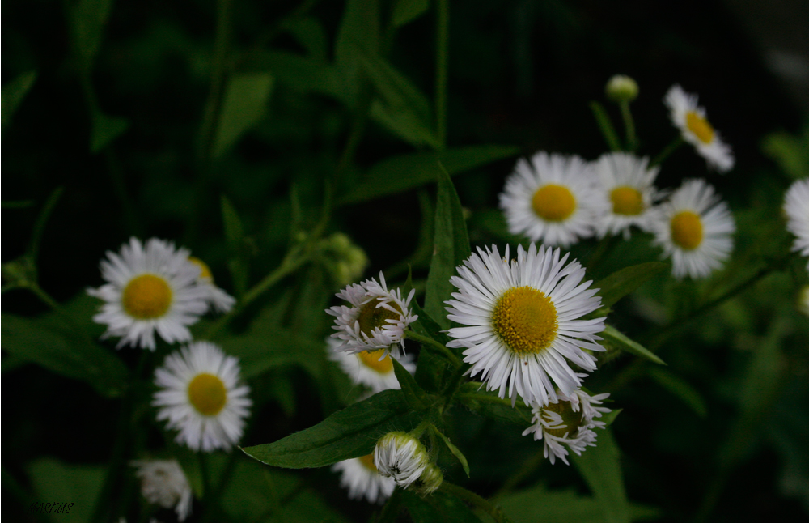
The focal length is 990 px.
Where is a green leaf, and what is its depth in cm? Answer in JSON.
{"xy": [340, 434], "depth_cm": 10.8}
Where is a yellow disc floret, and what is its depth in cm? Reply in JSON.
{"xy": [525, 320], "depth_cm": 11.2}
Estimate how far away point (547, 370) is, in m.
0.111
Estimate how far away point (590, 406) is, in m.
0.112
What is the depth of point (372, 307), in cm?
11.0
